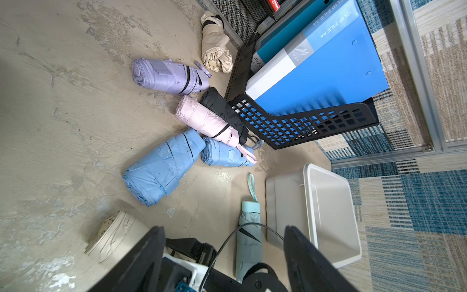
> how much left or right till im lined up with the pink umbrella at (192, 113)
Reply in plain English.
68 millimetres to the left to line up with the pink umbrella at (192, 113).
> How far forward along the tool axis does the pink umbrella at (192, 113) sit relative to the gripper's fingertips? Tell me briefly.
Something like 257 millimetres.
